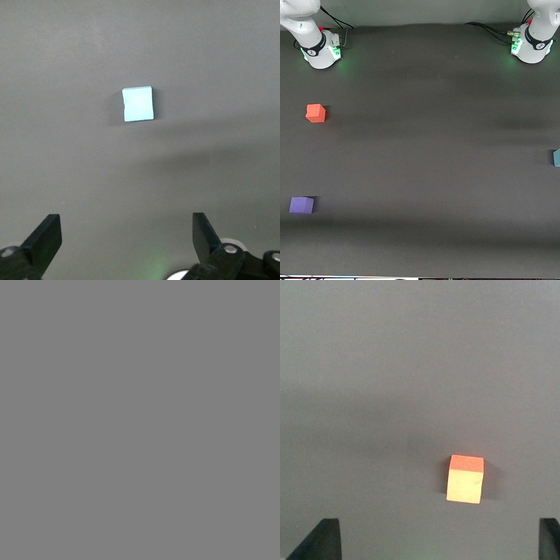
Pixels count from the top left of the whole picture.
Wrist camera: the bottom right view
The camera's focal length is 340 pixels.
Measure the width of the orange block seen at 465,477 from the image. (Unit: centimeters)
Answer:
6.1
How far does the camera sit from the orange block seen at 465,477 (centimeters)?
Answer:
59.5
